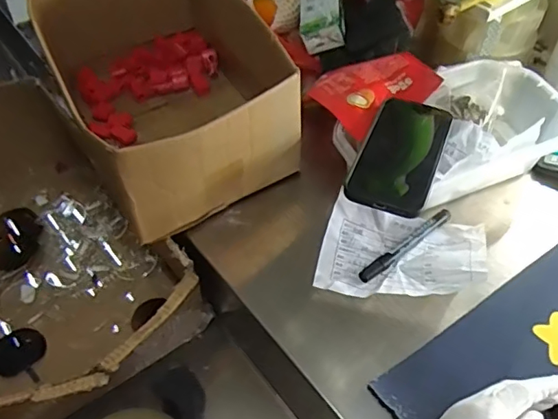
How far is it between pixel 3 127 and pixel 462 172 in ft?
2.25

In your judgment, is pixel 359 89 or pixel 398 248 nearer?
pixel 398 248

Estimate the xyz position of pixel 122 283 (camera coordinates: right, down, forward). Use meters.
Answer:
(-0.208, 0.102, 0.701)

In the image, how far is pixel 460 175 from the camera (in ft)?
1.82

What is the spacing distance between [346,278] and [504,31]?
0.41 m

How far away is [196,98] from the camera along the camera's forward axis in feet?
2.39

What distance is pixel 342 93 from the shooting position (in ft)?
2.04

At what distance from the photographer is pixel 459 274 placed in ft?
1.64

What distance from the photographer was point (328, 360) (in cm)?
110.8

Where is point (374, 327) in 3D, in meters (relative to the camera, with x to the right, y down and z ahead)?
(0.211, 0.261, 1.107)

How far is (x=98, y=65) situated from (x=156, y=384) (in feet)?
1.45

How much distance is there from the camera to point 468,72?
67.3cm

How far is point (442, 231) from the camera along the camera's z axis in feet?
1.85

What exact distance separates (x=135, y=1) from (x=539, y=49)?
1.917 ft

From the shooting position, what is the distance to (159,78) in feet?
2.38

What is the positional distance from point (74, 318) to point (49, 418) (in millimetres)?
131

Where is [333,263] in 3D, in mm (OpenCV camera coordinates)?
(57, 57, 535)

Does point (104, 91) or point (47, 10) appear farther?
point (104, 91)

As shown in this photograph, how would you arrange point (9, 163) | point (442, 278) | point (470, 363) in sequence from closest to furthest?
point (470, 363), point (442, 278), point (9, 163)

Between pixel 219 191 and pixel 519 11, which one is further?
pixel 519 11

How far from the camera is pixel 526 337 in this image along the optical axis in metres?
0.48

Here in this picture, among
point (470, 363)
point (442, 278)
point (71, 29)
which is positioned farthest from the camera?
point (71, 29)

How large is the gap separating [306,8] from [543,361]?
538 mm
